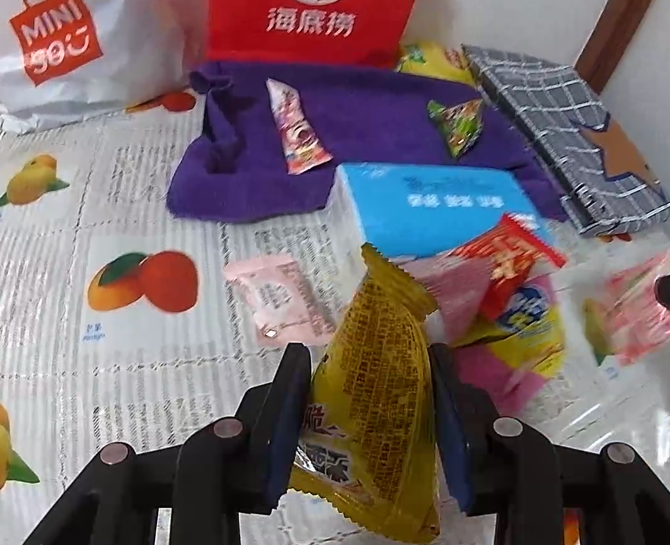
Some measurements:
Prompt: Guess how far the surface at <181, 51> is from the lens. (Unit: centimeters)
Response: 36 centimeters

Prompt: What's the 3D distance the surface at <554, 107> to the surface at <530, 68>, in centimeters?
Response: 8 centimeters

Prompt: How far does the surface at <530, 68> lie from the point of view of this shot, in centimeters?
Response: 49 centimeters

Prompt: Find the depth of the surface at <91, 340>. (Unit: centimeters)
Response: 21 centimeters

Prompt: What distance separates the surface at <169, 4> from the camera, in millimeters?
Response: 310 millimeters

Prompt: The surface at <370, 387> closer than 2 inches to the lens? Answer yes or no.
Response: no

